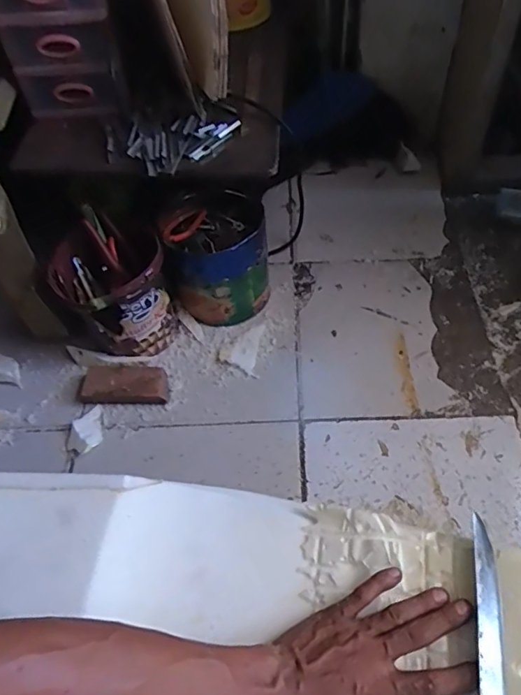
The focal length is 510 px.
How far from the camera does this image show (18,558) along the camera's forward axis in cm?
45.6

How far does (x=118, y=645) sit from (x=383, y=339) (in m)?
0.544

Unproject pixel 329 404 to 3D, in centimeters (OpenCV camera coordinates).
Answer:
(9.7, 7.9, 69.9)

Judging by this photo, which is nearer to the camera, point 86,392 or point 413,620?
point 413,620

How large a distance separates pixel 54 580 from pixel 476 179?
90.8cm

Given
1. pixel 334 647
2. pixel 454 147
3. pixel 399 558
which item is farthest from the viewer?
pixel 454 147

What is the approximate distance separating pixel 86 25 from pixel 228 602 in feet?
2.068

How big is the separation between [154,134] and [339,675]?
607mm

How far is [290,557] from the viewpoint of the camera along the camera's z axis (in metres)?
0.490

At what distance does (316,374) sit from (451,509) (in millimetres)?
253

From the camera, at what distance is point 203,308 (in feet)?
2.442

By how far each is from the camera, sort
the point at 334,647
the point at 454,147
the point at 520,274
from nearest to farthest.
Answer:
the point at 334,647 → the point at 520,274 → the point at 454,147

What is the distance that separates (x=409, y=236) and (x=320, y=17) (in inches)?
15.50

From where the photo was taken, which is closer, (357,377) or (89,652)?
(89,652)

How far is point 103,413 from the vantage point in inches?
27.86

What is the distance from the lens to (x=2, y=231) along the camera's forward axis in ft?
1.924

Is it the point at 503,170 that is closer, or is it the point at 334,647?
the point at 334,647

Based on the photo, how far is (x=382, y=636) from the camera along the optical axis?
0.416 m

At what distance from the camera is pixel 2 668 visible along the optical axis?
287 millimetres

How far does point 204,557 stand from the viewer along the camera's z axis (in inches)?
19.15

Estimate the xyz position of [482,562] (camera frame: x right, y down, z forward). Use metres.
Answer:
(0.197, 0.190, 0.436)

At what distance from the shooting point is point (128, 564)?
0.467 m

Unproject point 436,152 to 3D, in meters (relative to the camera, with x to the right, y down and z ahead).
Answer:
(0.345, -0.379, 0.978)
